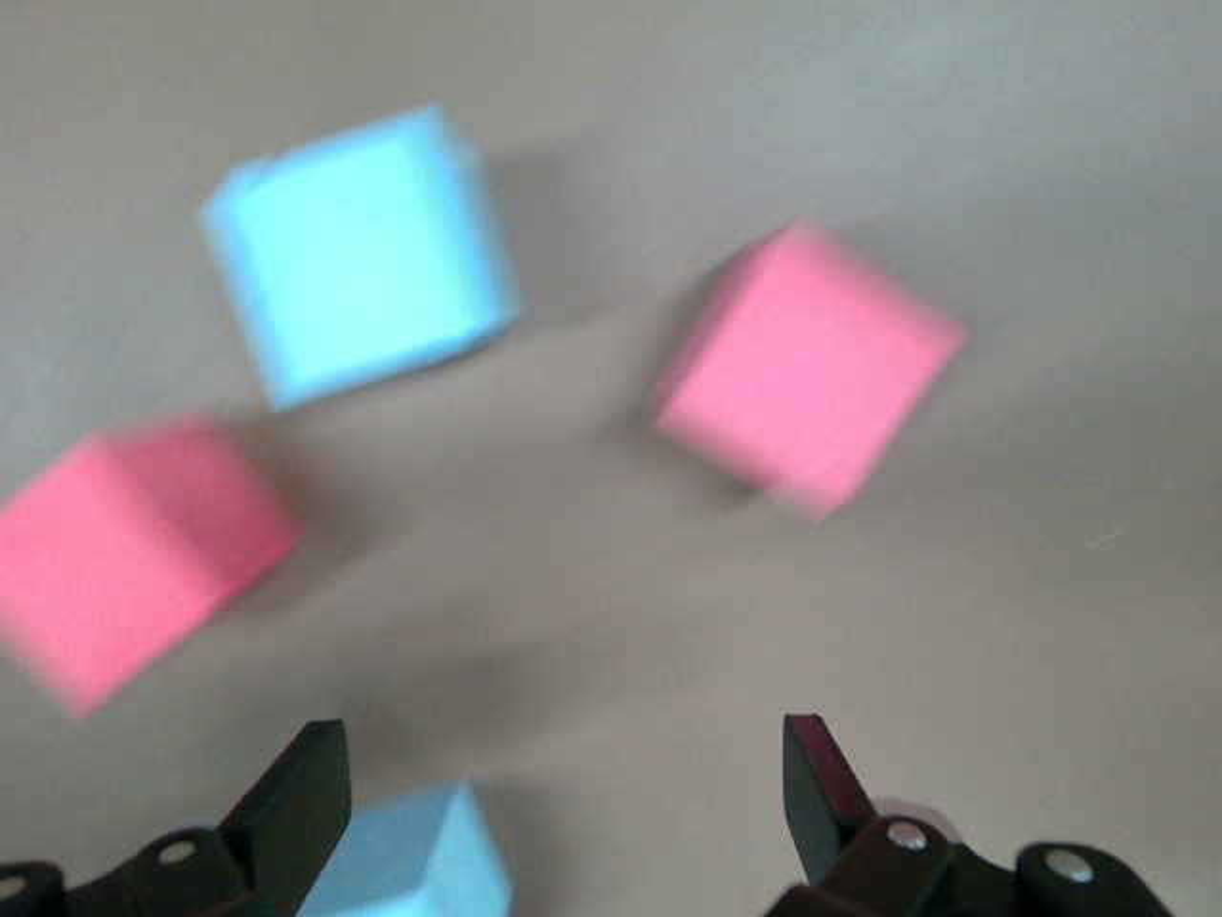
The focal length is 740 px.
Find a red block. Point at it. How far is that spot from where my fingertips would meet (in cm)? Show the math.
Where the fingertips would meet: pixel (566, 730), depth ≈ 16.4 cm
Red block: pixel (149, 524), depth ≈ 21.9 cm
Forward = object depth − fingertip depth = 21.9 − 16.4 = 5.5 cm
Right of the fingertips ≈ -12.9 cm
Down from the fingertips ≈ -4.1 cm
Straight-line distance = √(forward² + right² + down²) = √(5.5² + (-12.9)² + (-4.1)²) = 14.6 cm
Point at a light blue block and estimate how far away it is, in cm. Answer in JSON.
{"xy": [358, 249], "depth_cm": 20.5}
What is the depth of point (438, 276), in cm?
20.6
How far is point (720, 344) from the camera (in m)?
0.21
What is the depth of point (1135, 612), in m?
0.29
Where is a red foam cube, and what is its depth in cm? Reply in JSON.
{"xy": [808, 362], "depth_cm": 21.1}
